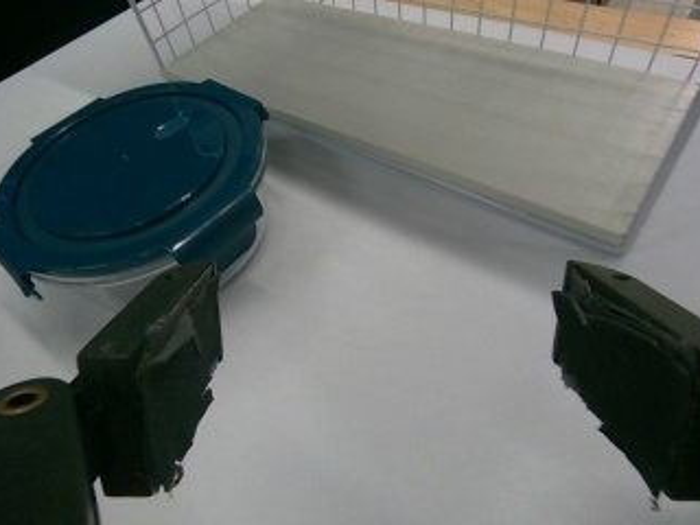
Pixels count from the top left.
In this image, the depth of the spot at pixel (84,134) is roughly 27.2 cm.
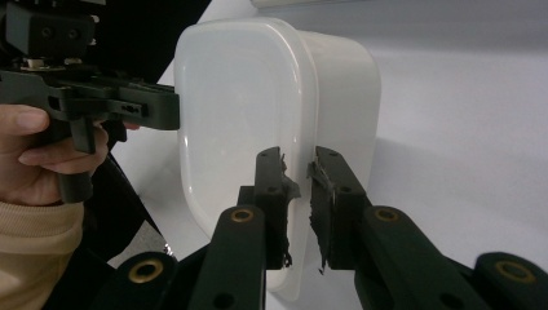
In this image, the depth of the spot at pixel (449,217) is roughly 14.8 cm.
